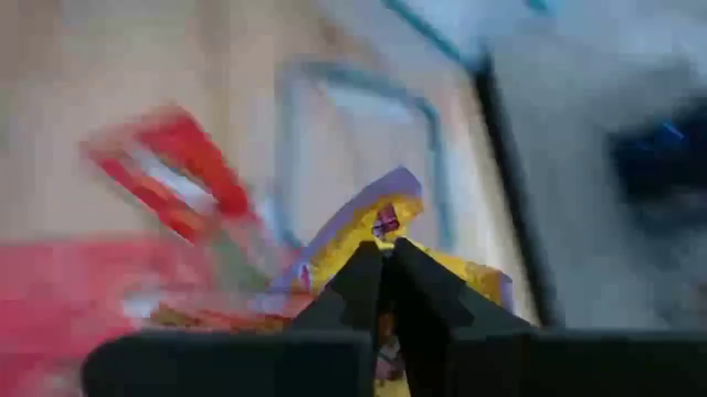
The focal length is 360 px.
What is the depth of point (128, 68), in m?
0.235
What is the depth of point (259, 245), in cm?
23.8
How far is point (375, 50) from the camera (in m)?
0.368
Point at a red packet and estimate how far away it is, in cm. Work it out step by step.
Position in the image: (156, 152)
Edge pixels: (125, 123), (231, 218)
Span in the image = √((231 − 125)² + (218 − 123)²) = 142 px
True span ≈ 8.9 cm
Distance from the camera = focal length × true span / span in the image = 360 × 8.9 / 142 = 22.6 cm
